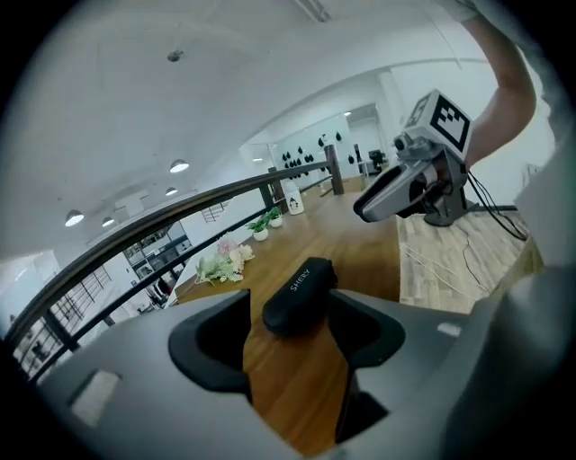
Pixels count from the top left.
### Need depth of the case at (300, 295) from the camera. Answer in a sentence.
The case at (300, 295) is at a depth of 0.18 meters.

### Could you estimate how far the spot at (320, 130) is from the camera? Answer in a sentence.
As far as I can tell, the spot at (320, 130) is 3.22 meters from the camera.

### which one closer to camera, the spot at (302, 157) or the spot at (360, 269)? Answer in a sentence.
Comparing how far the spot at (302, 157) and the spot at (360, 269) are from the camera, the nearer is the spot at (360, 269).

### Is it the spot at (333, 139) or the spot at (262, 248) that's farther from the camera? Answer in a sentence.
Given the spot at (333, 139) and the spot at (262, 248), the farther one from the lens is the spot at (333, 139).

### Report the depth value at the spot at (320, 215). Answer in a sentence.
From the lens, the spot at (320, 215) is about 0.62 meters away.

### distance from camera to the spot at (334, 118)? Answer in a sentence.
The depth of the spot at (334, 118) is 2.89 meters.

